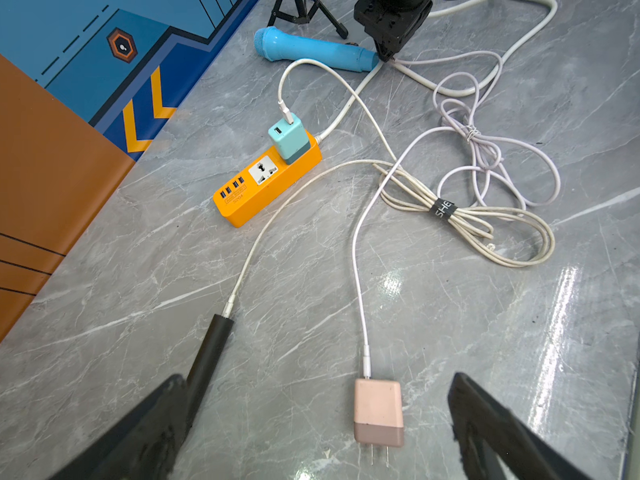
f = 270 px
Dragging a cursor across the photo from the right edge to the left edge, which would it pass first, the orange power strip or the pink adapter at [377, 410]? the pink adapter
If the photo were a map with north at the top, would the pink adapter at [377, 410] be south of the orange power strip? yes
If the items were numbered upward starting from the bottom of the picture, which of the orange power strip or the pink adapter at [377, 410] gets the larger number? the orange power strip
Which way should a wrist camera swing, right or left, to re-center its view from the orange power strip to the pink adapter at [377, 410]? right
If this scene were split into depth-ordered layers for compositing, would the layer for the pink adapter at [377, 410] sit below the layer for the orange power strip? no
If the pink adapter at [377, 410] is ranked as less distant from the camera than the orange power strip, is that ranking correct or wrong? correct
